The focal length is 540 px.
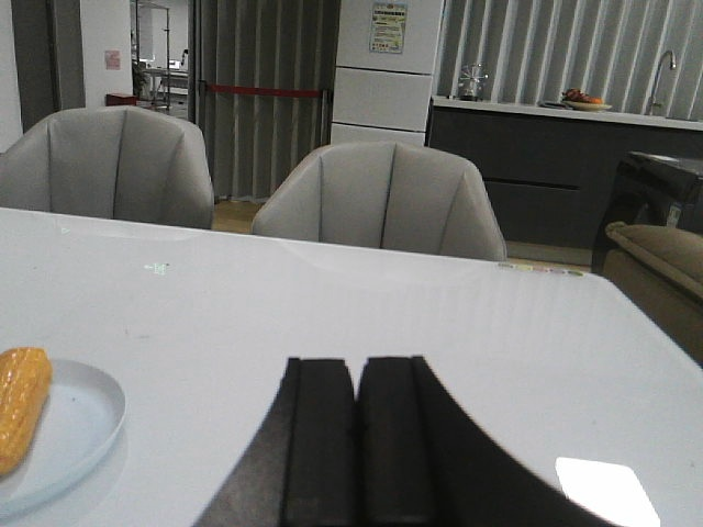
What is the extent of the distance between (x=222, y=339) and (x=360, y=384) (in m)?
0.486

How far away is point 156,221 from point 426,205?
60.4cm

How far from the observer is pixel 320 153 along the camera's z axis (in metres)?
1.110

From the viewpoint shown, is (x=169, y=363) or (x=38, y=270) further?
(x=38, y=270)

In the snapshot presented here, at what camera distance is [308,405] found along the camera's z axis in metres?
0.103

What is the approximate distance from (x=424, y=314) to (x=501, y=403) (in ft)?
0.643

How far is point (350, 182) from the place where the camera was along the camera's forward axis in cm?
109.6

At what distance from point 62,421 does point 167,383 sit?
8.9 cm

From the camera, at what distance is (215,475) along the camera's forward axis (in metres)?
0.389

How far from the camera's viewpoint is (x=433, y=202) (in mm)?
1053

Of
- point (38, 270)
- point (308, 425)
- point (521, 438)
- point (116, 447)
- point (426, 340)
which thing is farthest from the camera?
point (38, 270)

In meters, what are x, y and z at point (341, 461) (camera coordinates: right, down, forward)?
(-0.001, 0.035, 0.090)

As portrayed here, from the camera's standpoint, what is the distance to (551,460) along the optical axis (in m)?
0.441

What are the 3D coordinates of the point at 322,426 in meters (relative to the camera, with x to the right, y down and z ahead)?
(-0.005, 0.032, 0.098)

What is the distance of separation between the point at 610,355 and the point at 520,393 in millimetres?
168

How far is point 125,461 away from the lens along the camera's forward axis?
0.395 metres

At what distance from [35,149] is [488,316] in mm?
1024

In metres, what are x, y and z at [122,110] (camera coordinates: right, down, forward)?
(-0.521, -0.325, 1.260)

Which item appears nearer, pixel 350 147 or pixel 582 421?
pixel 582 421

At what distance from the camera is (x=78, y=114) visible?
1222mm

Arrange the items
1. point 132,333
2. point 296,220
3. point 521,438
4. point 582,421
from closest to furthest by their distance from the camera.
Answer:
point 521,438
point 582,421
point 132,333
point 296,220

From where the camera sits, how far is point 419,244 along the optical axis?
1.062m
